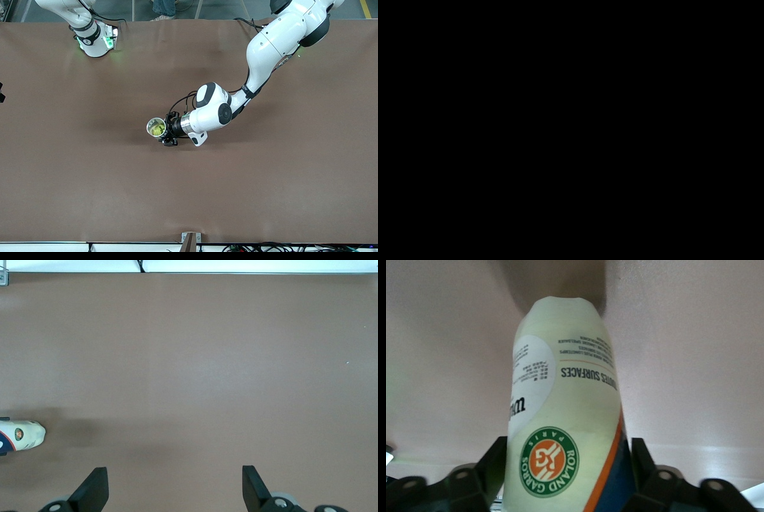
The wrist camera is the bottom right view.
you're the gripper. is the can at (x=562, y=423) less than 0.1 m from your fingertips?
Yes.
